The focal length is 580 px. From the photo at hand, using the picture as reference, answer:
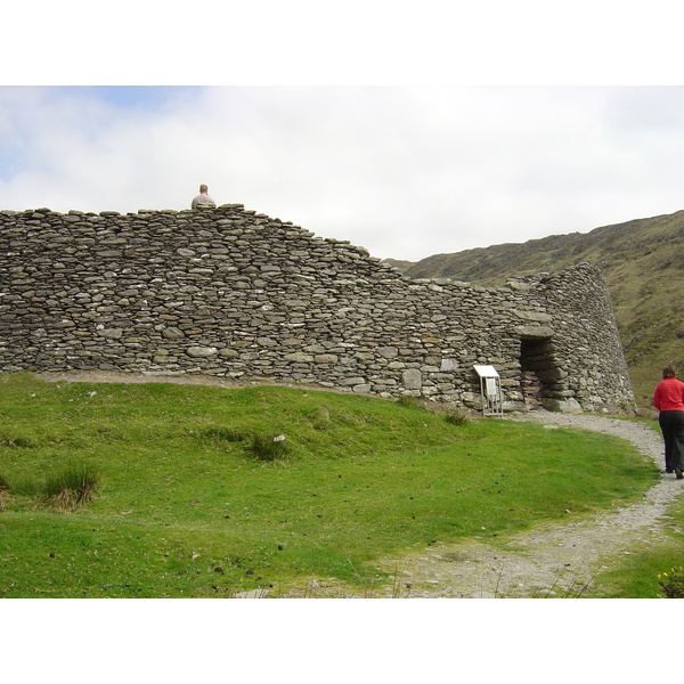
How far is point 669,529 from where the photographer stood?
7230 mm

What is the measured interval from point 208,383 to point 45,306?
503 cm

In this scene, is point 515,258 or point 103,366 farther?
point 515,258

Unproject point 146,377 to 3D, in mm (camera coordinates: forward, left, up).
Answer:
(14594, 4947, -909)

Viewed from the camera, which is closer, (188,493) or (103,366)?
(188,493)

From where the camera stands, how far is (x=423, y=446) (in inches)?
496

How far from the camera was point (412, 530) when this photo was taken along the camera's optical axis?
7.38 metres

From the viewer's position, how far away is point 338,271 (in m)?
16.7

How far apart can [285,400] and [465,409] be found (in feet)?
19.6

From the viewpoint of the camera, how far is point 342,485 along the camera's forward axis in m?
9.55

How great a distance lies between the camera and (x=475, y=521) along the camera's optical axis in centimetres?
785

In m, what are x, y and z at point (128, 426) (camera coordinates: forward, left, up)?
(11.42, 4.23, -1.68)

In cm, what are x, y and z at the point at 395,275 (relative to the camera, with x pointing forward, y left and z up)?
(1720, -158, 199)

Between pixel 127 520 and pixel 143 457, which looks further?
pixel 143 457

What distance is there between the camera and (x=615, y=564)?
5902mm

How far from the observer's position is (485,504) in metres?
8.62

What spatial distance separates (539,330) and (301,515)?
13.5 meters

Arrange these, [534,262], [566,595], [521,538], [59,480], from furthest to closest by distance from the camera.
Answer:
[534,262] > [59,480] > [521,538] > [566,595]

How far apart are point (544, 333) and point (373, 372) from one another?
6.61 metres

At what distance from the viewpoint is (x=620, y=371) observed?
78.0 feet

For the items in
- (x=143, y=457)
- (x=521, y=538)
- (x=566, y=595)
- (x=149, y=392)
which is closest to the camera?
(x=566, y=595)

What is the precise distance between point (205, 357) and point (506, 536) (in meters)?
9.98

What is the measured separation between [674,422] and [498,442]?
3.81m
